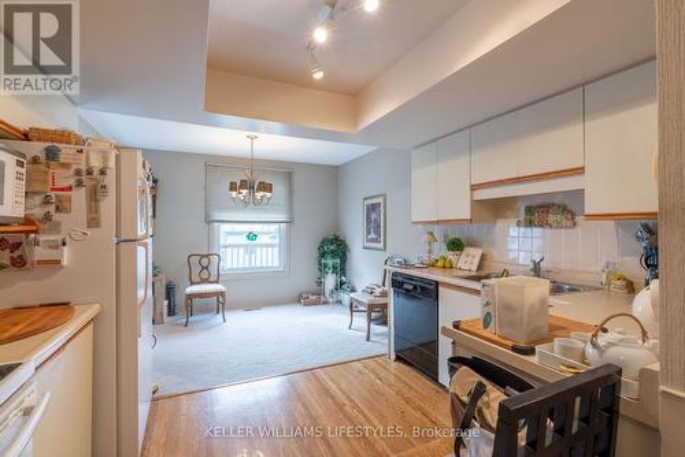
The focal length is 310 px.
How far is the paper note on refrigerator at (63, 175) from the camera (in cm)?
155.9
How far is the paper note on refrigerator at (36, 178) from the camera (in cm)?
151.2
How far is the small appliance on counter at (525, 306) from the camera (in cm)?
111.1
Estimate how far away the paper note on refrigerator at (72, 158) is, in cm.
158.3
